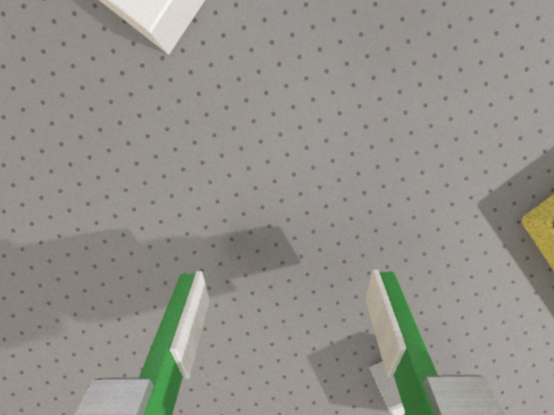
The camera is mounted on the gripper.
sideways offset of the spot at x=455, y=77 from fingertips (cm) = right 9.4
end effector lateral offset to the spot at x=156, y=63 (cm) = left 7.1
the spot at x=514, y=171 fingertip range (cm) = 15.0
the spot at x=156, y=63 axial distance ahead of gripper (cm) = 8.7
